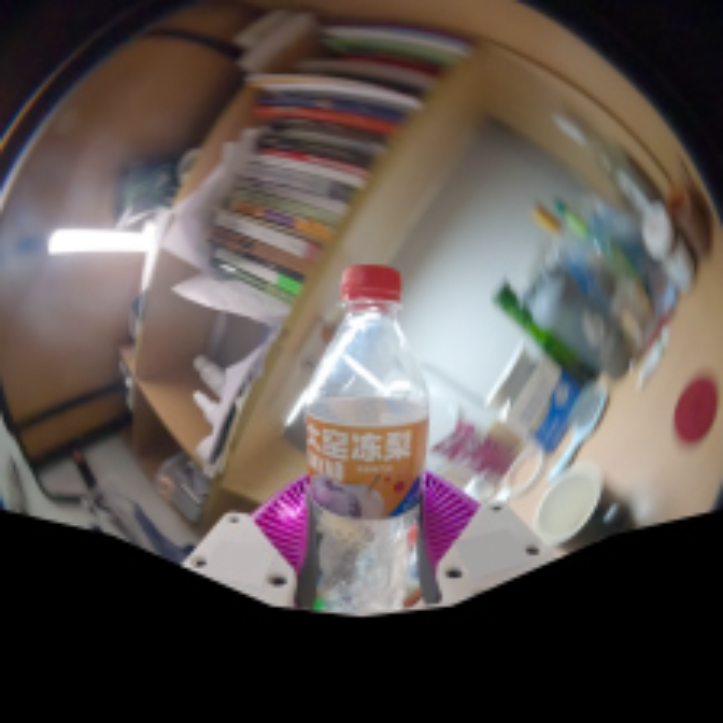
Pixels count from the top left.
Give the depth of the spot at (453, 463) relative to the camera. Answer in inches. 21.3 in
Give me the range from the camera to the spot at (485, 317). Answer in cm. 63.3 cm
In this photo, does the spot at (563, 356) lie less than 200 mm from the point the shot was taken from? no
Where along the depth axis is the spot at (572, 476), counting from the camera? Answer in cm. 21.5 cm
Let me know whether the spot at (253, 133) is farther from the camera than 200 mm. yes
